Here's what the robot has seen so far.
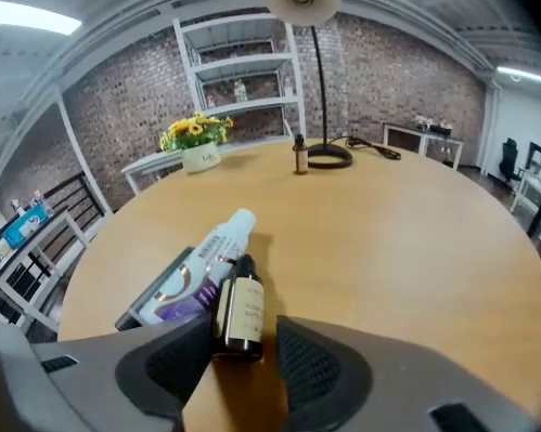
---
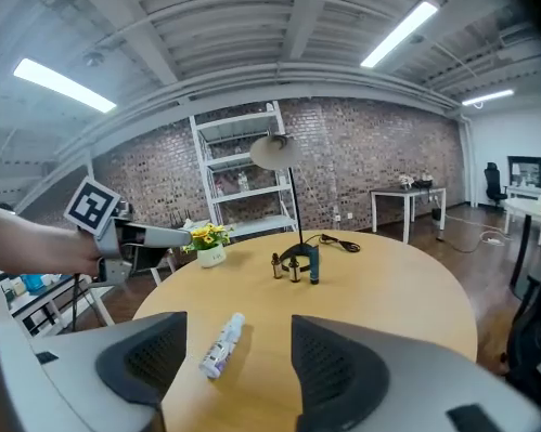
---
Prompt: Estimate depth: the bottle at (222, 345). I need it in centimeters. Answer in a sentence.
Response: The bottle at (222, 345) has a depth from the camera of 22.8 cm.

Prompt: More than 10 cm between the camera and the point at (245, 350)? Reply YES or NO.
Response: YES

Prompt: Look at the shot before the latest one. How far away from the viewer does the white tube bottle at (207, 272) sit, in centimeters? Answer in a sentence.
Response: The camera sees the white tube bottle at (207, 272) at a depth of 10.8 cm.

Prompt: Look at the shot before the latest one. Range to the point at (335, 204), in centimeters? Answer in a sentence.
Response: The distance from the camera to the point at (335, 204) is 24.1 cm.

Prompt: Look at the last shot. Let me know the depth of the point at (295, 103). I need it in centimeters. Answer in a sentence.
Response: The image puts the point at (295, 103) at a depth of 240.9 cm.

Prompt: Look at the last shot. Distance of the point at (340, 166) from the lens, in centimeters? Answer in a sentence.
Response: The distance between the lens and the point at (340, 166) is 262.9 cm.

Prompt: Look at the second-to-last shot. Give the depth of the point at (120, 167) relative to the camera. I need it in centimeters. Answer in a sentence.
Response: The z-distance from the camera to the point at (120, 167) is 187.7 cm.

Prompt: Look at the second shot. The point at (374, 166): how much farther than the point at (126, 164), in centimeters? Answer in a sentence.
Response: The difference in camera distance, the point at (374, 166) minus the point at (126, 164), is 65.4 cm.

